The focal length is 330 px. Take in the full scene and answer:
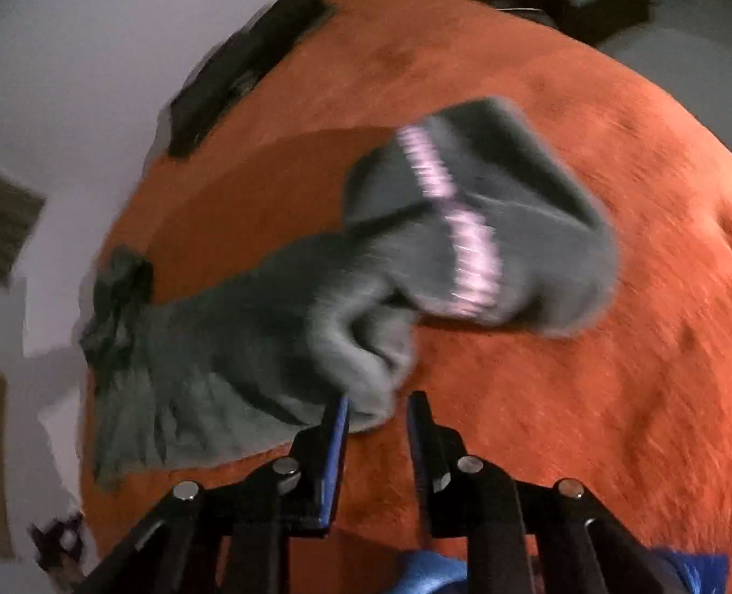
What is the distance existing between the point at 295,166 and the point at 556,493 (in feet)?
1.166

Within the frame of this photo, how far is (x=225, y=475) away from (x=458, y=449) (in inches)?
8.90

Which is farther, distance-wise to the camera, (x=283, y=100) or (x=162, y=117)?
(x=162, y=117)

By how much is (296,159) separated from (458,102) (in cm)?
18.5

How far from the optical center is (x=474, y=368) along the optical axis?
0.156m

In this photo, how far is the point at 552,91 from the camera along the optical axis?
185mm

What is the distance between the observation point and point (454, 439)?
89mm

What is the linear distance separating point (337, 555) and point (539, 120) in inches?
12.38

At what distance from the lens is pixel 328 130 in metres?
0.324

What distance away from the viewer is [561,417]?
12.5 centimetres

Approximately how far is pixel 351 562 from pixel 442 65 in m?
0.409

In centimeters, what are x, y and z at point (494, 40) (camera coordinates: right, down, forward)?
(12.2, -25.5, 23.7)

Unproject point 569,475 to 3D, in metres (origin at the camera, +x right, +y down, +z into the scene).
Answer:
(0.091, 0.080, 0.113)

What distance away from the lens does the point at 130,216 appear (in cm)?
101.4

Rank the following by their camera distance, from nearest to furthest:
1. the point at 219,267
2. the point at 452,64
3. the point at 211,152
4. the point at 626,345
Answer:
the point at 626,345 → the point at 452,64 → the point at 219,267 → the point at 211,152

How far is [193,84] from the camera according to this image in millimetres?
682

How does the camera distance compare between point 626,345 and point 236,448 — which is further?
point 236,448

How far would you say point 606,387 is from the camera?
0.117 metres

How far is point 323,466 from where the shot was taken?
7.9 centimetres

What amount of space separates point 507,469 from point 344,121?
1.099 feet

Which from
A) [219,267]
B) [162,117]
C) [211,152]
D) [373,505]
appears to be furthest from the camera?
[162,117]

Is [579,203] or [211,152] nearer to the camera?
[579,203]

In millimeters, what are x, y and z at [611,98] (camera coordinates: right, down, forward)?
(173, -146, 157)
